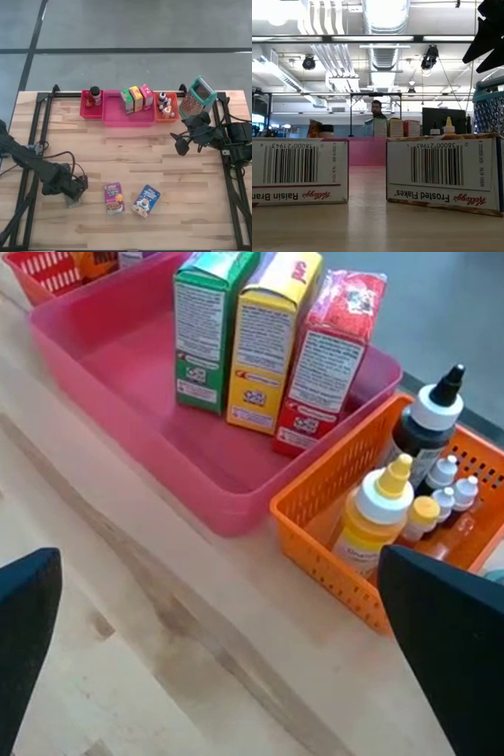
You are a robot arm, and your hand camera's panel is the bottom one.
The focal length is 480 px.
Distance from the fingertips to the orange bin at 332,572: 20.4 cm.
